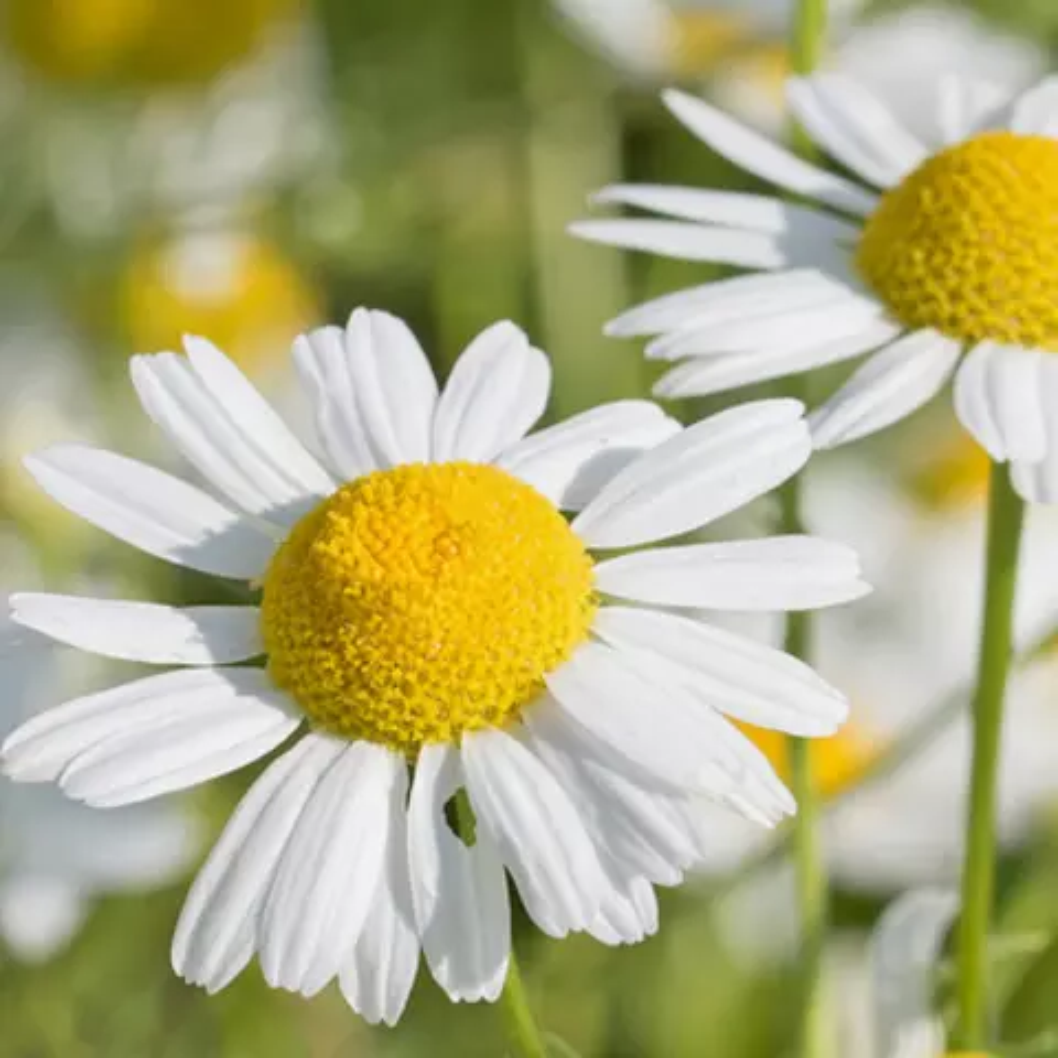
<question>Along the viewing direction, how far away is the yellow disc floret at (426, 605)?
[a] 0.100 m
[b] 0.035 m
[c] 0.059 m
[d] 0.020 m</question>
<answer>a</answer>
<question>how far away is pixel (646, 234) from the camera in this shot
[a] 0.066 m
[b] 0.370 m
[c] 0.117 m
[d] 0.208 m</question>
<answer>c</answer>
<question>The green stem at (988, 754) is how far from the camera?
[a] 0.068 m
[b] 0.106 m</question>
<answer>b</answer>
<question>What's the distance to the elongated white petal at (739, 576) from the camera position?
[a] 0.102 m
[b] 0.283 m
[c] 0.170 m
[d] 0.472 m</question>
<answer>a</answer>
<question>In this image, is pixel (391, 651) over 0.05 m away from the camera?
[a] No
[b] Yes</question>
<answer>b</answer>
